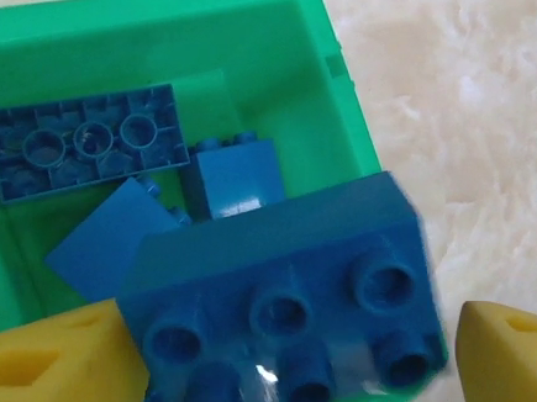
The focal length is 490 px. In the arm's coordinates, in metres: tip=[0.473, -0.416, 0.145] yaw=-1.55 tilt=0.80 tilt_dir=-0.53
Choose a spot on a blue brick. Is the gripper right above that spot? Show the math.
Blue brick: at (285, 292)
Where the gripper would land: (304, 324)
Gap right in the picture ≈ -0.014 m
Gap up in the picture ≈ 0.007 m
Picture right, in the arm's axes = (cos(yaw), sin(yaw)) = (cos(-1.55), sin(-1.55)) = (0.021, -1.000)
Picture up, in the arm's axes = (-sin(yaw), cos(yaw)) = (1.000, 0.021)
Move = gap right × picture right + gap up × picture up = -0.014 × (0.021, -1.000) + 0.007 × (1.000, 0.021) = (0.007, 0.014) m
Target = tip + move = (0.473, -0.416) + (0.007, 0.014) = (0.480, -0.402) m
Length of the move = √(0.007² + 0.014²) = 0.016 m
Lined up (within 0.02 m)? 0.016 < 0.02, so yes
